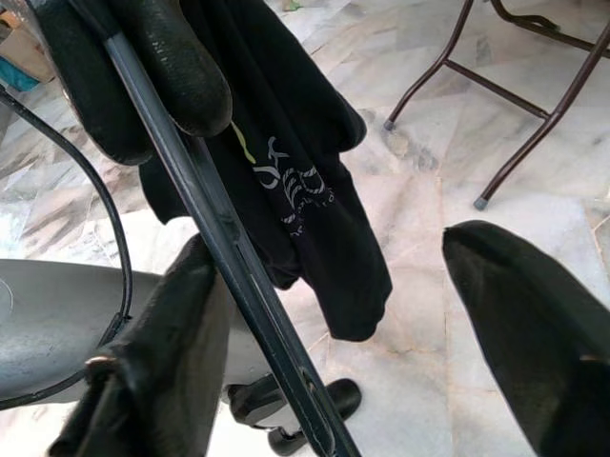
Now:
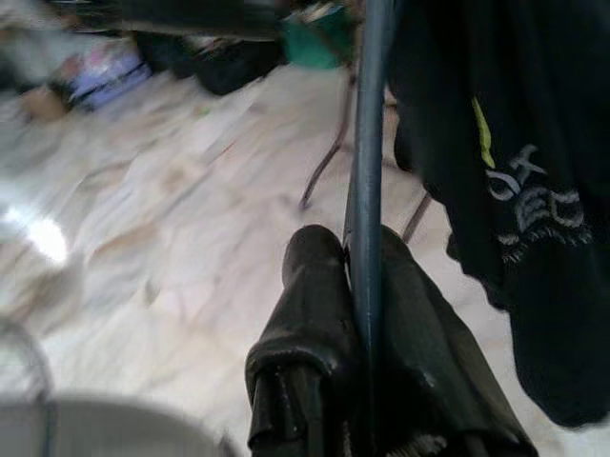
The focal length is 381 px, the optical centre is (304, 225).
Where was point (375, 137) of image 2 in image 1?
moved
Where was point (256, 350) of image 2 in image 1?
on the gripper
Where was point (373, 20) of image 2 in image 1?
moved
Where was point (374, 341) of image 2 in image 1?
on the gripper
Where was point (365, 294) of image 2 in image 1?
on the gripper
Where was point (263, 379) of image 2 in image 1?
on the gripper
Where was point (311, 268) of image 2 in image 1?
on the gripper
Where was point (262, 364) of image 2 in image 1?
on the gripper
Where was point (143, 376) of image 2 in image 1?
hidden
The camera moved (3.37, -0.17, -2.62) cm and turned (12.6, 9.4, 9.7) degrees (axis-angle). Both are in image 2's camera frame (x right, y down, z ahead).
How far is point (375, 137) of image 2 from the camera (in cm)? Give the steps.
In image 1: it moved, so can't triangulate
Estimated depth: about 6.8 cm
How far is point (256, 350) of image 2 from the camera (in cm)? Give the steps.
In image 1: it moves with the camera, so can't triangulate
Estimated depth: about 5.9 cm
